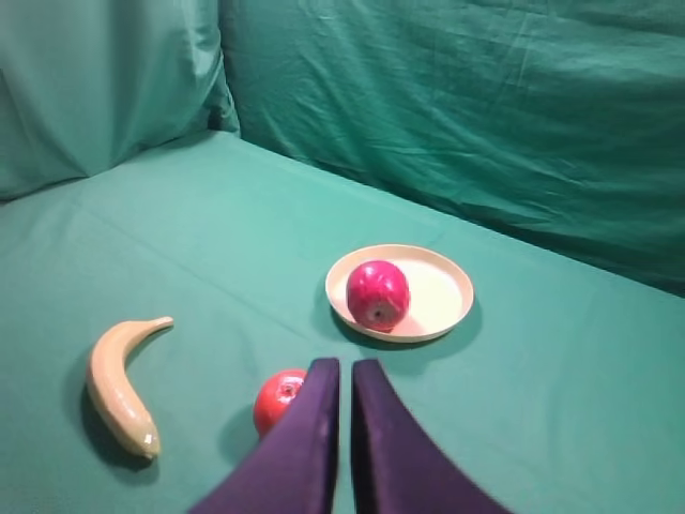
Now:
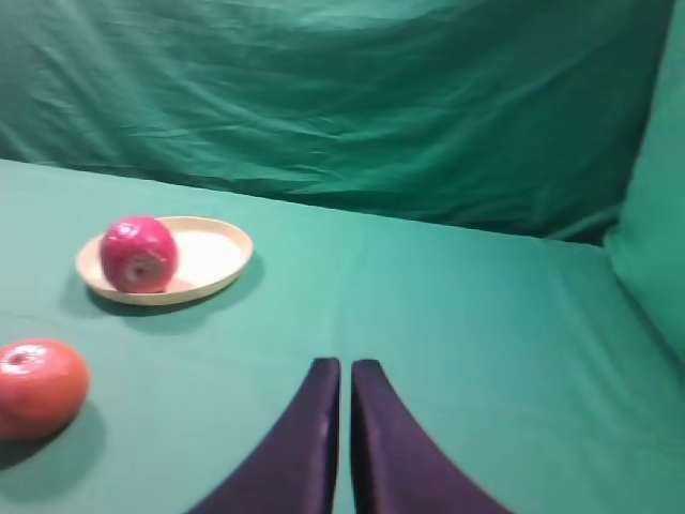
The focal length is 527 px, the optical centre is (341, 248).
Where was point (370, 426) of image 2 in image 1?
on the gripper
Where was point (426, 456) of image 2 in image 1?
on the gripper
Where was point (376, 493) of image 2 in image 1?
on the gripper
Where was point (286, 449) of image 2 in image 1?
on the gripper
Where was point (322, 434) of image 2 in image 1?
on the gripper
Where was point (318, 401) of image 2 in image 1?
on the gripper
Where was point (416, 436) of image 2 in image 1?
on the gripper
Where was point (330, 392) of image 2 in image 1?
on the gripper
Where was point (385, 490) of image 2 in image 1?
on the gripper
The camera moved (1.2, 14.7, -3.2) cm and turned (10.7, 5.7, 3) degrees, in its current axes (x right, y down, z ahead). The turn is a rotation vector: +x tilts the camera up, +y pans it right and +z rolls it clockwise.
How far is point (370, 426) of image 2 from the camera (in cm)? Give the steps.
Same point in image 1: it moves with the camera, so can't triangulate
Depth by eye ≈ 8.8 cm
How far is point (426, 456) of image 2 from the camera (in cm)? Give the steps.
Same point in image 1: it moves with the camera, so can't triangulate
Depth by eye ≈ 8.0 cm
